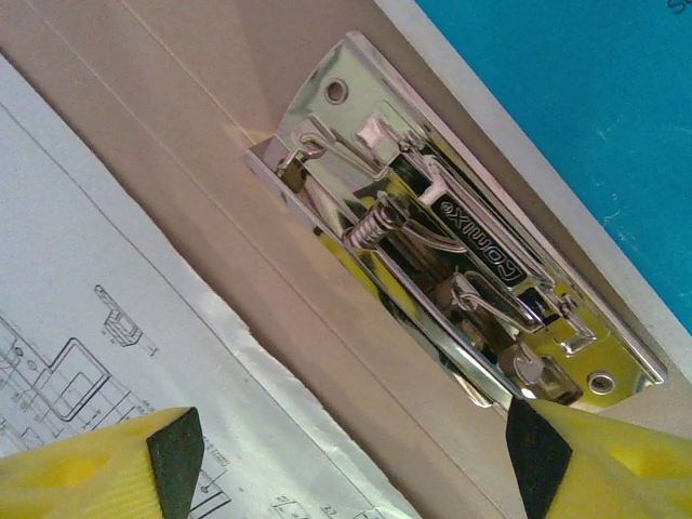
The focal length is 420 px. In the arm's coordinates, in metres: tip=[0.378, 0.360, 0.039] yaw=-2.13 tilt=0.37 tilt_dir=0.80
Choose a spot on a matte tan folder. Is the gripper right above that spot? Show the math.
Matte tan folder: pixel (183, 119)
Spot straight below the gripper: (384, 370)
Gap right in the image ~ -0.052 m
Gap up in the image ~ 0.064 m
Image right, in the arm's axes = (cos(yaw), sin(yaw)) = (cos(-2.13), sin(-2.13)) = (-0.531, -0.848)
Image up, in the arm's axes = (-sin(yaw), cos(yaw)) = (0.848, -0.531)
Move = gap right * image right + gap up * image up = -0.052 * (-0.531, -0.848) + 0.064 * (0.848, -0.531) = (0.082, 0.010) m
Target = tip + move = (0.378, 0.360) + (0.082, 0.010) = (0.460, 0.370) m
Length of the move = sqrt(0.082**2 + 0.010**2) = 0.083 m
Lined up (within 0.02 m)? 0.083 >= 0.02, so no
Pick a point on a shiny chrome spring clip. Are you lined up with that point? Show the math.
Shiny chrome spring clip: pixel (454, 281)
Spot straight below the gripper: (384, 370)
Gap right in the image ~ 0.017 m
Gap up in the image ~ 0.028 m
Image right, in the arm's axes = (cos(yaw), sin(yaw)) = (cos(-2.13), sin(-2.13)) = (-0.531, -0.848)
Image up, in the arm's axes = (-sin(yaw), cos(yaw)) = (0.848, -0.531)
Move = gap right * image right + gap up * image up = 0.017 * (-0.531, -0.848) + 0.028 * (0.848, -0.531) = (0.015, -0.029) m
Target = tip + move = (0.378, 0.360) + (0.015, -0.029) = (0.393, 0.331) m
Length of the move = sqrt(0.015**2 + (-0.029)**2) = 0.033 m
Lined up (within 0.02 m)? 0.033 >= 0.02, so no
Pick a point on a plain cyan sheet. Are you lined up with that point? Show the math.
Plain cyan sheet: pixel (607, 97)
Spot straight below the gripper: (384, 370)
Gap right in the image ~ 0.041 m
Gap up in the image ~ 0.066 m
Image right, in the arm's axes = (cos(yaw), sin(yaw)) = (cos(-2.13), sin(-2.13)) = (-0.531, -0.848)
Image up, in the arm's axes = (-sin(yaw), cos(yaw)) = (0.848, -0.531)
Move = gap right * image right + gap up * image up = 0.041 * (-0.531, -0.848) + 0.066 * (0.848, -0.531) = (0.034, -0.070) m
Target = tip + move = (0.378, 0.360) + (0.034, -0.070) = (0.412, 0.290) m
Length of the move = sqrt(0.034**2 + (-0.070)**2) = 0.078 m
Lined up (within 0.02 m)? 0.078 >= 0.02, so no
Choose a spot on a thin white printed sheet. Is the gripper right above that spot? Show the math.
Thin white printed sheet: pixel (77, 358)
Spot straight below the gripper: (384, 370)
Gap right in the image ~ -0.118 m
Gap up in the image ~ -0.019 m, after correcting for the viewing angle (in raw pixels, the point is above the landing spot)
Image right, in the arm's axes = (cos(yaw), sin(yaw)) = (cos(-2.13), sin(-2.13)) = (-0.531, -0.848)
Image up, in the arm's axes = (-sin(yaw), cos(yaw)) = (0.848, -0.531)
Move = gap right * image right + gap up * image up = -0.118 * (-0.531, -0.848) + (-0.019) * (0.848, -0.531) = (0.047, 0.110) m
Target = tip + move = (0.378, 0.360) + (0.047, 0.110) = (0.425, 0.470) m
Length of the move = sqrt(0.047**2 + 0.110**2) = 0.120 m
Lined up (within 0.02 m)? 0.120 >= 0.02, so no
